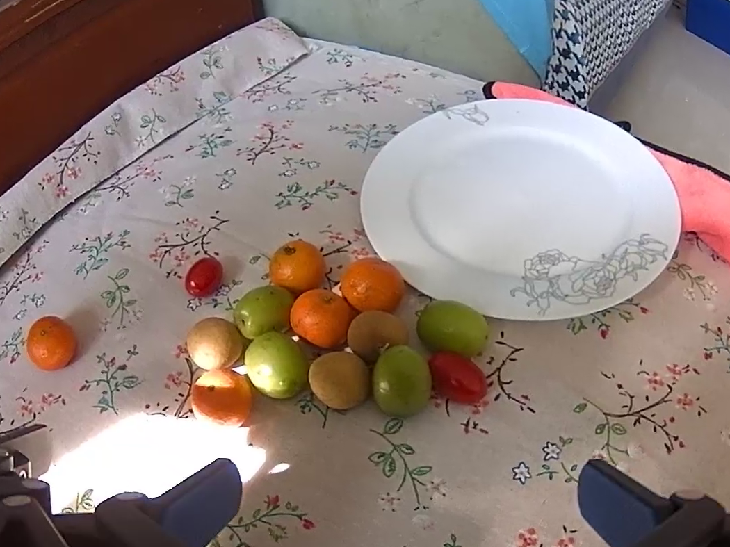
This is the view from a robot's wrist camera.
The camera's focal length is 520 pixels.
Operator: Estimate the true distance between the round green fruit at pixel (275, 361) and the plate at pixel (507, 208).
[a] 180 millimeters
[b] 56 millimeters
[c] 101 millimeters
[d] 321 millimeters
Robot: [a]
